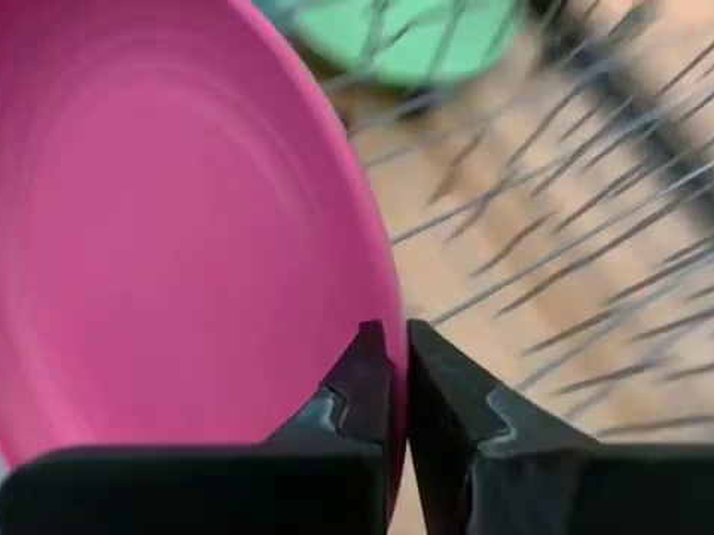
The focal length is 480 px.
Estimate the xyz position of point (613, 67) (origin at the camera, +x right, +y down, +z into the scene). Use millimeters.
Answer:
(276, -215, 521)

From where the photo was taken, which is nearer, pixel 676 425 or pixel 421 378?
pixel 421 378

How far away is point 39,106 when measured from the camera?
0.151m

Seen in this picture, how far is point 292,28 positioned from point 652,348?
41.7 cm

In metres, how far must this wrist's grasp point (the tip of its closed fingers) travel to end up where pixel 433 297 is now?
0.281

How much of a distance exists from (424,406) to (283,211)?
0.066 m

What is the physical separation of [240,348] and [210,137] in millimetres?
60

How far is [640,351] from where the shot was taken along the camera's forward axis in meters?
0.396

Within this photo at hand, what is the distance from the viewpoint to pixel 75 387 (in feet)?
0.556

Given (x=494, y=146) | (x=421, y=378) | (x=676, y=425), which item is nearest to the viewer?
(x=421, y=378)

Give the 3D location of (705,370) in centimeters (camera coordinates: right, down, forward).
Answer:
(28.4, 8.4, 39.8)

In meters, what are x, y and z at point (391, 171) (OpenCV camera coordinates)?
(0.031, -0.085, 0.428)

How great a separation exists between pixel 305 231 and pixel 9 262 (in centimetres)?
12.3

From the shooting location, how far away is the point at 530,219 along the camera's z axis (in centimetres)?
43.2

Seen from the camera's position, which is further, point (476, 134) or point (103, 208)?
point (476, 134)

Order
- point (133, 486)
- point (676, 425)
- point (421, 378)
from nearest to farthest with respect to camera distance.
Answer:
point (133, 486), point (421, 378), point (676, 425)

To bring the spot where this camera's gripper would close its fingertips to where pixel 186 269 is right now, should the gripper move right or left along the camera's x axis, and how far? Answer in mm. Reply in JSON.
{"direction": "left", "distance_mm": 59}

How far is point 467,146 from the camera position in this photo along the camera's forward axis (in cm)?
45.3

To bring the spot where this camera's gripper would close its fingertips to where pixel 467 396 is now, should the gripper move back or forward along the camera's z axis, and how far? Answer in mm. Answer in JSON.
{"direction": "back", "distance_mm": 37}

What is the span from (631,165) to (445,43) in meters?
0.218

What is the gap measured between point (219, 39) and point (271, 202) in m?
0.042

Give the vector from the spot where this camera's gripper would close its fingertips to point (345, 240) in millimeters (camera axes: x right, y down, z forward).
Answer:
(-10, -24, 4)

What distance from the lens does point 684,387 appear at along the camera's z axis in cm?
39.0

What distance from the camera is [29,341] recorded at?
173 millimetres

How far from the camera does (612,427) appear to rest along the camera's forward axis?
0.367 metres

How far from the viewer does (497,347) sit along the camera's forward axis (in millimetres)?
378

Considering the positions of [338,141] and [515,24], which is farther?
[515,24]
